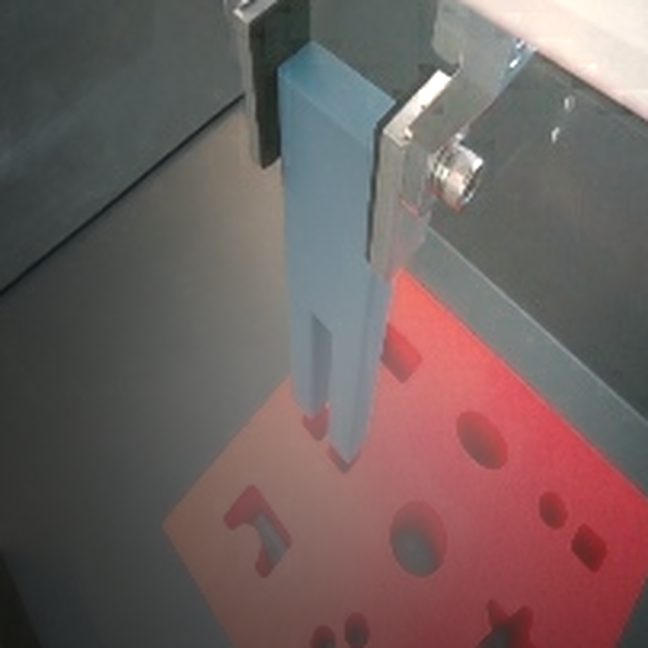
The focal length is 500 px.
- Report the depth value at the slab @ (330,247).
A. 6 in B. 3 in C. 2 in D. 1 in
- A
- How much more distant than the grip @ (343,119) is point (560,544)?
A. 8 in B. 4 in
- A
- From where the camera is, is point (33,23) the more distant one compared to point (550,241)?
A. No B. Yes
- B
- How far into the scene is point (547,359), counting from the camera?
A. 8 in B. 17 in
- B
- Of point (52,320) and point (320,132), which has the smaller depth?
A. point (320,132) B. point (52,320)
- A
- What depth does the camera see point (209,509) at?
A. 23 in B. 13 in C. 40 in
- B
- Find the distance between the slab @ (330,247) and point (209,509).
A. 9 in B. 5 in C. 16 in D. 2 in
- A
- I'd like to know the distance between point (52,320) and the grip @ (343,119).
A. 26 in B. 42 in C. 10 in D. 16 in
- D
